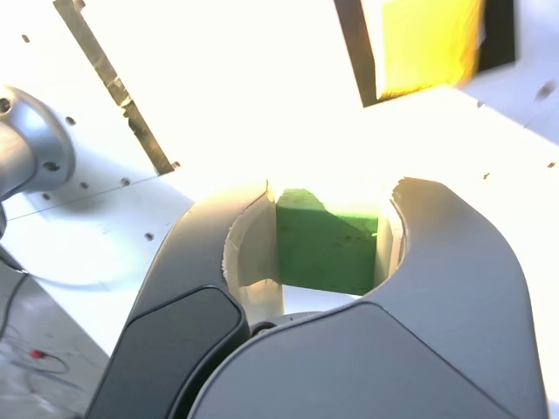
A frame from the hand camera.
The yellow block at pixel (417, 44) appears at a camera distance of 0.143 metres.
